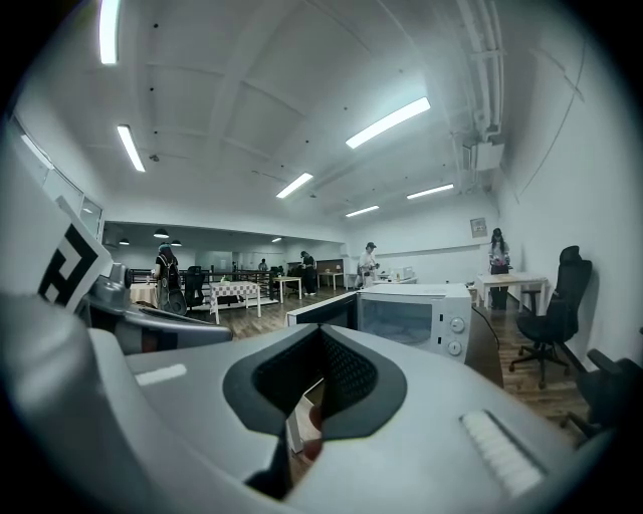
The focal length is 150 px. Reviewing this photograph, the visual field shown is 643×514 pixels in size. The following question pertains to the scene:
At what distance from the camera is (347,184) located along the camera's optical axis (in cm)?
413.2

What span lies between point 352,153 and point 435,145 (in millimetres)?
1796

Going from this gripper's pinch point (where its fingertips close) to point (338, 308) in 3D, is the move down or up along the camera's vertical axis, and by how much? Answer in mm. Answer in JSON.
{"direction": "down", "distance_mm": 140}

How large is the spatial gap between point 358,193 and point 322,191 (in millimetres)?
1160

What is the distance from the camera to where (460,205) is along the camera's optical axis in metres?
3.51

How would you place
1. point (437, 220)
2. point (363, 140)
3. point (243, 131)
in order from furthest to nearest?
point (437, 220) > point (243, 131) > point (363, 140)

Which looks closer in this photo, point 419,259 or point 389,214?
point 419,259

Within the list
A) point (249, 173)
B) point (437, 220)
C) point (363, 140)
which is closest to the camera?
point (363, 140)

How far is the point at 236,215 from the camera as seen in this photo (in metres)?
3.92

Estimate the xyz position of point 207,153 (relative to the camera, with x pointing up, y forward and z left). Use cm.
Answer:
(226.3, 262.0, 263.2)

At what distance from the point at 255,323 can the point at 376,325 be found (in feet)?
9.11

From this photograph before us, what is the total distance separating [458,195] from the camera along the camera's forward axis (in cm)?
353.0

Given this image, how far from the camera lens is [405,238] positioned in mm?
4833

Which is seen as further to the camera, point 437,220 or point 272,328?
point 437,220

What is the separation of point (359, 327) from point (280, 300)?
174.62 inches

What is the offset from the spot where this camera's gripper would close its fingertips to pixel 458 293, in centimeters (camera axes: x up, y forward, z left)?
(-8.2, 27.4, -44.3)

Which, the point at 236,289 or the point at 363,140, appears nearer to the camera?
the point at 363,140

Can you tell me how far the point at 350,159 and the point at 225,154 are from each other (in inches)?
113.41

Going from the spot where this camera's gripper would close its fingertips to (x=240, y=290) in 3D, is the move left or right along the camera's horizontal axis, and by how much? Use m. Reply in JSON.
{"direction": "left", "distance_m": 1.651}

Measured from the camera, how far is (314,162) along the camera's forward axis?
3.30 metres

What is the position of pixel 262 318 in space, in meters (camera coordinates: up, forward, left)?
(-1.458, 3.013, 1.292)

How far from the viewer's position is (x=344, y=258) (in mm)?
6670

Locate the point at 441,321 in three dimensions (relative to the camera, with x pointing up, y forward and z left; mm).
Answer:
(-225, 387, -381)

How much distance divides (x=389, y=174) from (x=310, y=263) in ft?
12.13

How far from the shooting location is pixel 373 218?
18.699ft

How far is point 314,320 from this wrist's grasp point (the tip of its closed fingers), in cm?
31.8

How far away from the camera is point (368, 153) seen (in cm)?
288.2
